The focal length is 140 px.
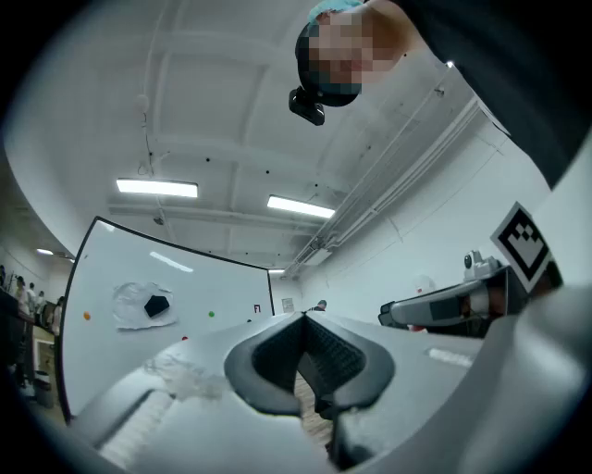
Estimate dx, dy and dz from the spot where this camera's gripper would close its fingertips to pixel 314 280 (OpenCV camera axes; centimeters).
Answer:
(54.1, 135.5, 460.2)

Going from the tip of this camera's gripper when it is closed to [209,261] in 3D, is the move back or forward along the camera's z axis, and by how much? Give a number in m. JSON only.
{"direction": "forward", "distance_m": 0.676}

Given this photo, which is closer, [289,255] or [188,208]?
[188,208]

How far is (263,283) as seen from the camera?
1.043 metres

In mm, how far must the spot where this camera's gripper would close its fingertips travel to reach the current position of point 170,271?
829

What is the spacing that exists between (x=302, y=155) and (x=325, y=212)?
3.764 ft

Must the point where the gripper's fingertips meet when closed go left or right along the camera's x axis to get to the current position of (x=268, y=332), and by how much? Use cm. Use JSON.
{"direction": "left", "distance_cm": 2.5}

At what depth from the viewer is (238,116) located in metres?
1.575

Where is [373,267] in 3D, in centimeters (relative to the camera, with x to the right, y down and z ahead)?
(171.4, 64.0, 298.2)

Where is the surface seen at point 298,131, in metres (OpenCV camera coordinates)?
(-0.014, -1.804, 2.000)

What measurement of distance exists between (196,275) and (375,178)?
3040 mm

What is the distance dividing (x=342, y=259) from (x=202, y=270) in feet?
11.819

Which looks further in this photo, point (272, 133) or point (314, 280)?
point (314, 280)

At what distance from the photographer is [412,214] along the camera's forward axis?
235.1 centimetres

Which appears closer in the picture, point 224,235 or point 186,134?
point 186,134

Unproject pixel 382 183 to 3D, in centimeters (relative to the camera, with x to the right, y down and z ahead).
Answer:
(184.2, -123.5, 270.3)

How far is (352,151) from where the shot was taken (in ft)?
8.061

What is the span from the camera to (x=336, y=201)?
3.390 m

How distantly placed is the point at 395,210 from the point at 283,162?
8.264ft

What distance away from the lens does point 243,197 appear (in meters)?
2.749

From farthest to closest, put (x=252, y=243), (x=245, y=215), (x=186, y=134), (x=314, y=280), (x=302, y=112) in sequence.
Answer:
(x=314, y=280)
(x=252, y=243)
(x=245, y=215)
(x=186, y=134)
(x=302, y=112)

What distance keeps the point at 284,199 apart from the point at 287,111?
1413mm

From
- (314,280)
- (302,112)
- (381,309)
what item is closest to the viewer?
(302,112)

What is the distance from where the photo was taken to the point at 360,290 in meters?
3.178

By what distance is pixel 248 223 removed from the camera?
311.4cm

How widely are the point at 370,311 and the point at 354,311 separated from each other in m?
0.457

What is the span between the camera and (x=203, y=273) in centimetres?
71.6
